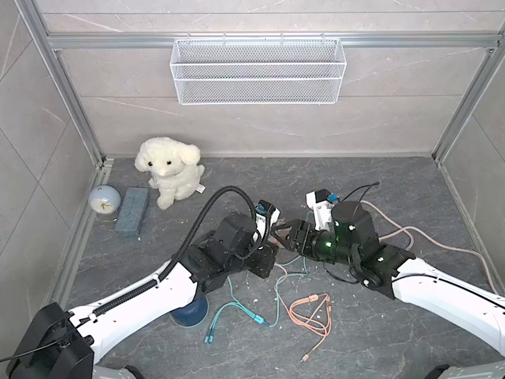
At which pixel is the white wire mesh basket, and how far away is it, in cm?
(225, 77), 95.6 cm
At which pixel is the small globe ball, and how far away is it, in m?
(104, 199), 1.022 m
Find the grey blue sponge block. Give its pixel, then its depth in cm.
(134, 203), 106.7 cm
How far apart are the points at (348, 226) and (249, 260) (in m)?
0.201
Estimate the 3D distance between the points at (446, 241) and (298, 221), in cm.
55.6
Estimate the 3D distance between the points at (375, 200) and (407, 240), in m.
0.156
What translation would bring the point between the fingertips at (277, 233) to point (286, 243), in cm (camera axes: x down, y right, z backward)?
1.0, 1.1, 7.7
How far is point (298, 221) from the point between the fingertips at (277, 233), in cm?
9.6
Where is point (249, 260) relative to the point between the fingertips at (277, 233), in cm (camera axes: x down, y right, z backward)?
3.8, -6.3, 11.1
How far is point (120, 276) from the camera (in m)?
0.957
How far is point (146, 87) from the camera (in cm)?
106.1
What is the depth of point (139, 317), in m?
0.459
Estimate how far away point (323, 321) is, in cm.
86.9
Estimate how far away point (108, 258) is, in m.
0.991
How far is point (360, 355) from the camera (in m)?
0.827
